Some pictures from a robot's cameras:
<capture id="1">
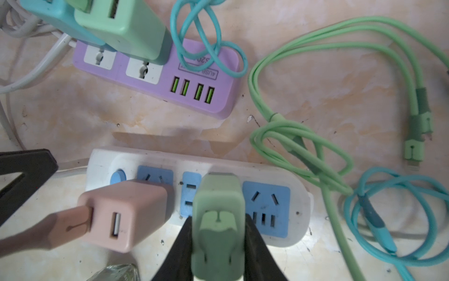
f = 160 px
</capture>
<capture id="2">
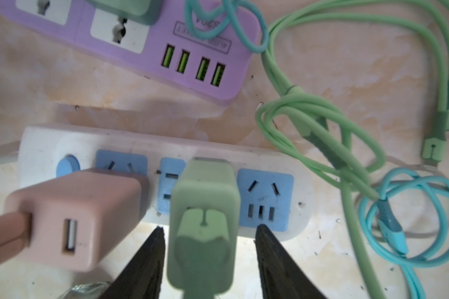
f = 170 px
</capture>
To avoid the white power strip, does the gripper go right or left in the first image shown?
Left.
